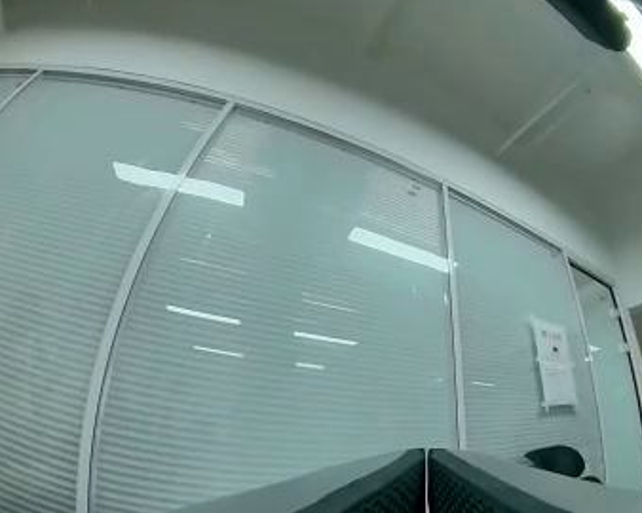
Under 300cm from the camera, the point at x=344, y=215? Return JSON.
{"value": true}

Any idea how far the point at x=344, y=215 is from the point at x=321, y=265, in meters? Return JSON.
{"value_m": 0.268}

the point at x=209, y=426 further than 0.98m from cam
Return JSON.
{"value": false}

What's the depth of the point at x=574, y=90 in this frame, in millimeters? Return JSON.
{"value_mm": 1823}

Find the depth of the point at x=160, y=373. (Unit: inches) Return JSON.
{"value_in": 30.7}

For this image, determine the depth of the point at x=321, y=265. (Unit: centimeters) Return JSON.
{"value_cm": 108.3}

